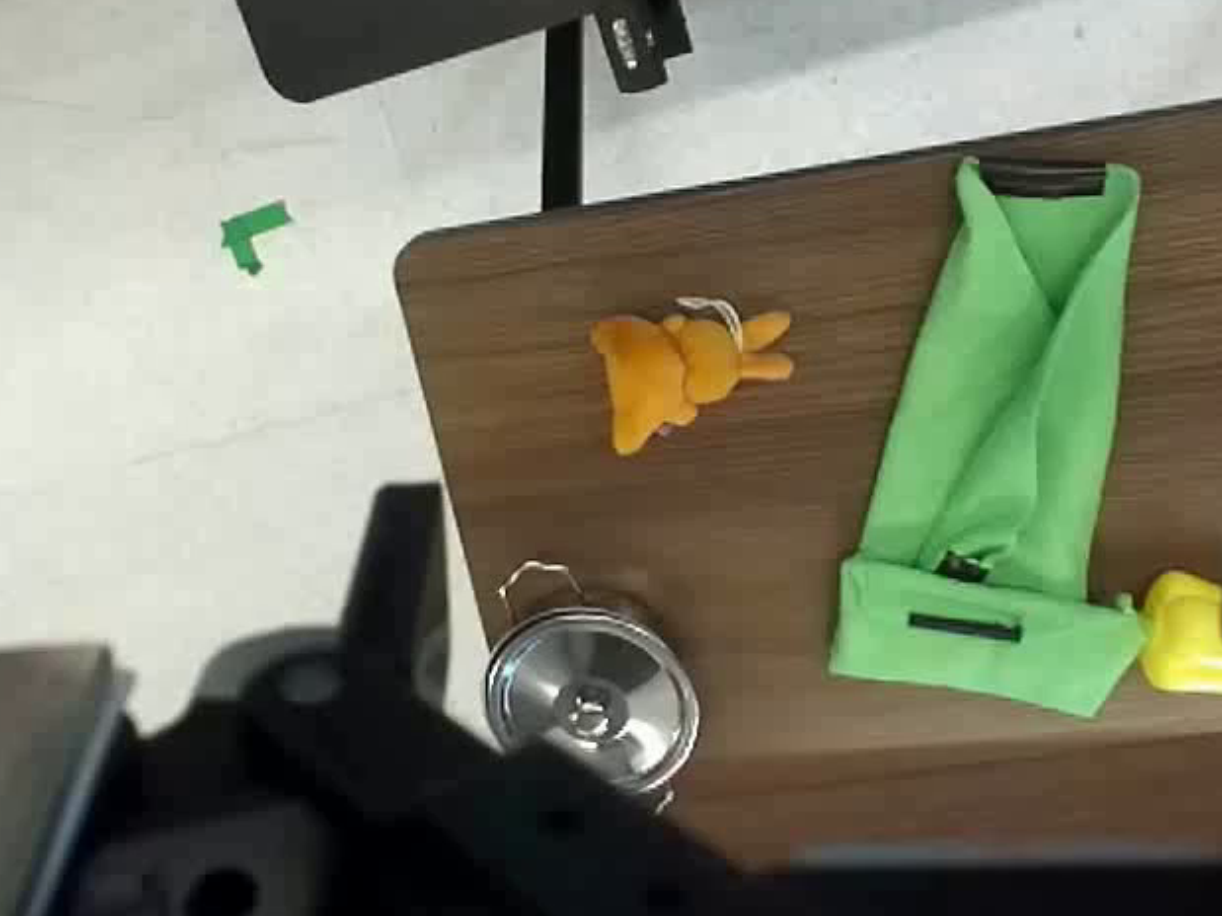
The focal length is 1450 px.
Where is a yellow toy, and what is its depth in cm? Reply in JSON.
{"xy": [674, 362], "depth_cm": 62.7}
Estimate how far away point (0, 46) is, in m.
1.474
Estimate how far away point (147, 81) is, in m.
1.461
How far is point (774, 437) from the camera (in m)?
0.659
